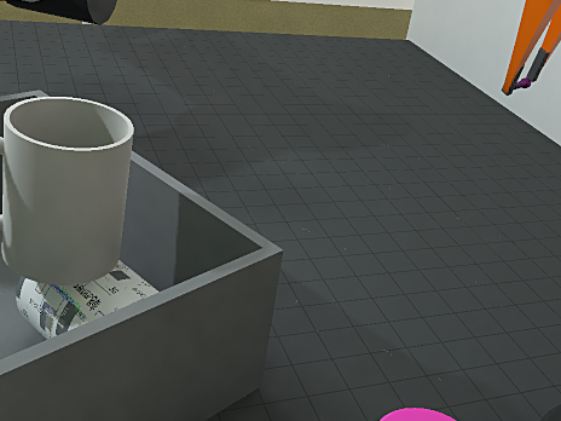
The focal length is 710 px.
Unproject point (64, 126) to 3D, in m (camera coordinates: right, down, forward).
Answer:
(-0.145, -0.056, 0.490)

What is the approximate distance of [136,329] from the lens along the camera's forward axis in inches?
15.49

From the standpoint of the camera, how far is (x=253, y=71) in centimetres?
112.0

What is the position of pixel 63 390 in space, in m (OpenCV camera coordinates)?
(-0.112, 0.093, 0.374)

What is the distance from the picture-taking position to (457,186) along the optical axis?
0.865 meters

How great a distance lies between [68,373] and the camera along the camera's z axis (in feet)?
1.216

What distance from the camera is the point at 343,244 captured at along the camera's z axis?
0.712 m

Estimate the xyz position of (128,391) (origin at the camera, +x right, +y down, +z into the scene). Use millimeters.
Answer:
(-87, 104, 413)

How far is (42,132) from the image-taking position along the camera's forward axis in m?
0.484

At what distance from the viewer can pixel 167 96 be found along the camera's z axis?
985 millimetres

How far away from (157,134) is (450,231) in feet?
1.208

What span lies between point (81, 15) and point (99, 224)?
0.333 m

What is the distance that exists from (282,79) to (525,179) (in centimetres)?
40.7

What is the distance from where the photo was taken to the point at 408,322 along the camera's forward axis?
615 mm

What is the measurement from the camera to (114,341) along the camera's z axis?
38.5cm
